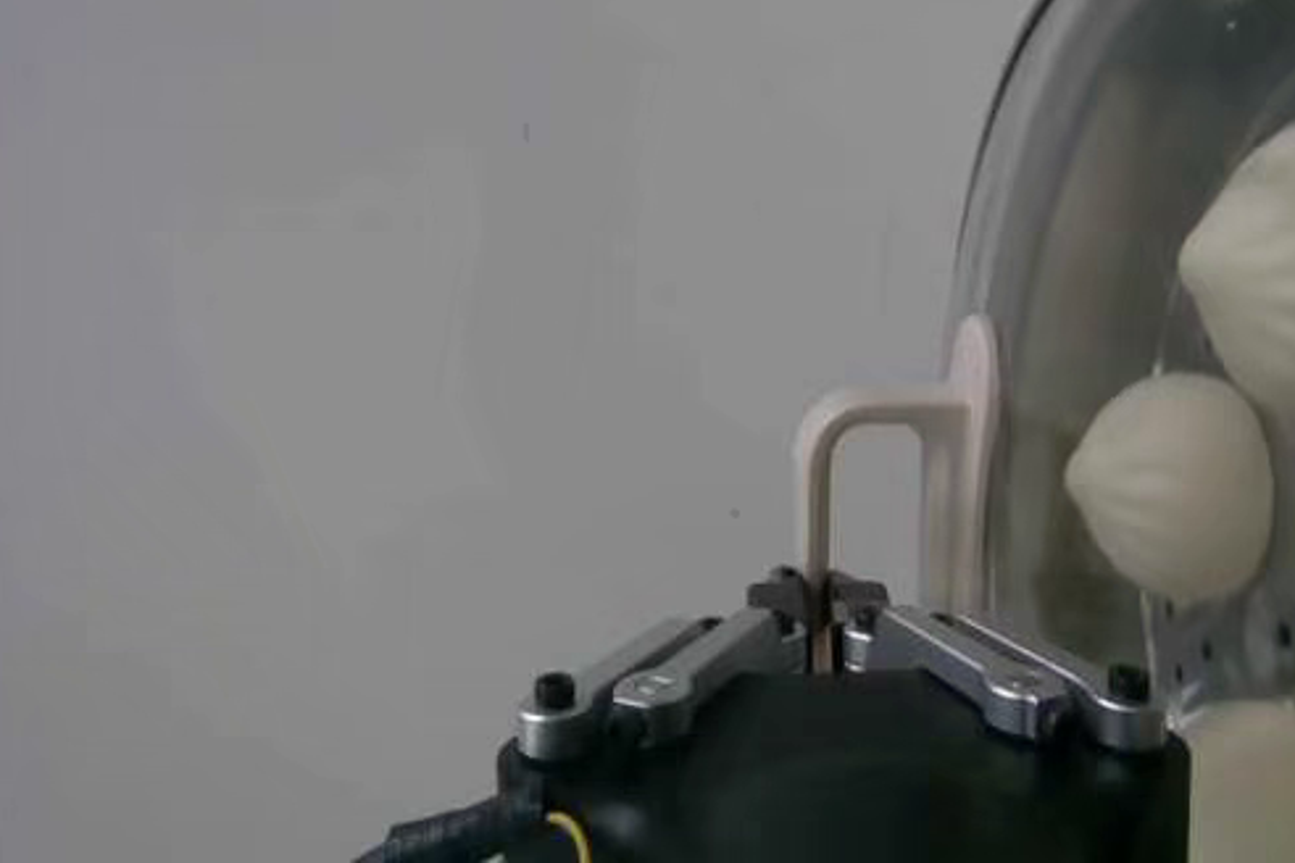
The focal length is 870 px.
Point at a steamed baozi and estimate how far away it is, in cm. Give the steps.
Pixel: (1172, 485)
Endpoints: (1119, 393), (1244, 582)
Apparent size = sqrt((1244 - 1119)^2 + (582 - 393)^2) = 227 px
Actual size: about 7.1 cm
Distance = focal length * actual size / apparent size = 870 * 7.1 / 227 = 27.2 cm
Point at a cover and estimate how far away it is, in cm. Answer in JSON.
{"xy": [1233, 317], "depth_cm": 22.5}
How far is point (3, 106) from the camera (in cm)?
51.5
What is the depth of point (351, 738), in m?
0.555
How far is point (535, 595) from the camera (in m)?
0.545
